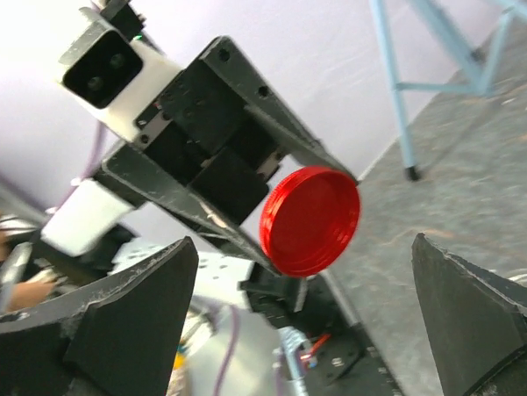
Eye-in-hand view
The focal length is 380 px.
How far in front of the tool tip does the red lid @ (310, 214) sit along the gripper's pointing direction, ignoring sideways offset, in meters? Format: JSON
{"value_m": 0.045}
